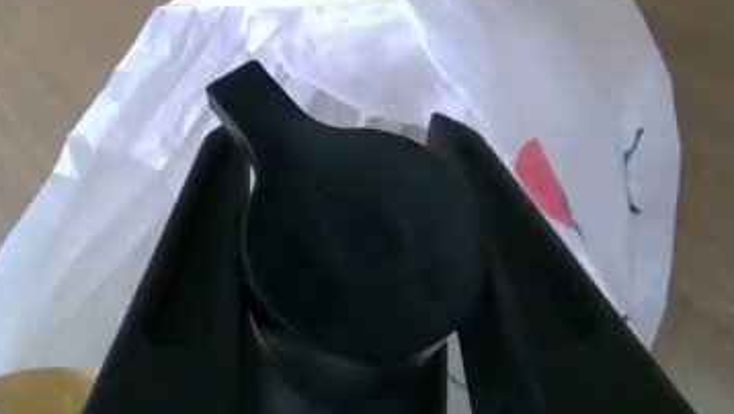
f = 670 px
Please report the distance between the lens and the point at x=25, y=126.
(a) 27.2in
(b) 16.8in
(b)
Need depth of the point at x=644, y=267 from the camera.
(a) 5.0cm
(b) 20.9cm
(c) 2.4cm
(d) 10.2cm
(b)
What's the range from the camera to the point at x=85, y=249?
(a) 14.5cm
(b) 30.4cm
(b)
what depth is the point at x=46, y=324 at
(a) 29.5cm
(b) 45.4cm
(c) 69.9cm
(a)
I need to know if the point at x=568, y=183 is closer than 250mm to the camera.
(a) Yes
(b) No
(a)
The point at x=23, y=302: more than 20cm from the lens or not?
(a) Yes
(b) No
(a)
